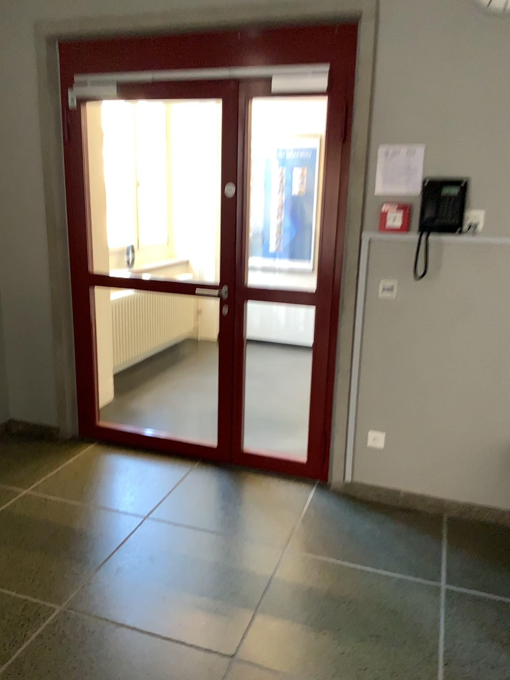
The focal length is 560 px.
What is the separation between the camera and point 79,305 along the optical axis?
3473 millimetres

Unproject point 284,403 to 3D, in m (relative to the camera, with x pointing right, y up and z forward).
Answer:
(0.23, -0.53, 4.23)

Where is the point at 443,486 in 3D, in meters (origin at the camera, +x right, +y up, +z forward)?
(0.99, -0.80, 2.95)

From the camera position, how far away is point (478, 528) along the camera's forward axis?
2.77 metres

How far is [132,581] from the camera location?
235 centimetres

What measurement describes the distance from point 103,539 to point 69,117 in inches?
91.0

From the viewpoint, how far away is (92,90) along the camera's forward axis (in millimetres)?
3156

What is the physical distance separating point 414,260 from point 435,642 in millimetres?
1638

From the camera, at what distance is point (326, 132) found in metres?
2.81

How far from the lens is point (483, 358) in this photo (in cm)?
274

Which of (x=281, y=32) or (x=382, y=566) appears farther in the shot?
(x=281, y=32)

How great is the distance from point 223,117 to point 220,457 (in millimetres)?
1907

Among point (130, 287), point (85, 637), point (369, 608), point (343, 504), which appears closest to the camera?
point (85, 637)

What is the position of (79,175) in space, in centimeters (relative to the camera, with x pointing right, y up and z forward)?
(-104, 94, 338)

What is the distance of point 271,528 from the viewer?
2.76m

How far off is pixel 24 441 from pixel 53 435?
19cm

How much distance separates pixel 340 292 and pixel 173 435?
147 centimetres

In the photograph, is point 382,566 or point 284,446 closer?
point 382,566

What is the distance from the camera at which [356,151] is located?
9.01 ft

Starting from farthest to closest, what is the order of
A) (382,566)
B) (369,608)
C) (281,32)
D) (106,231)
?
1. (106,231)
2. (281,32)
3. (382,566)
4. (369,608)

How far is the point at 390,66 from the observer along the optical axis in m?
2.61

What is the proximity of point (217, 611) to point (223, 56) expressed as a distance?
2567 millimetres

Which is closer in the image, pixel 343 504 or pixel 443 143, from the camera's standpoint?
pixel 443 143
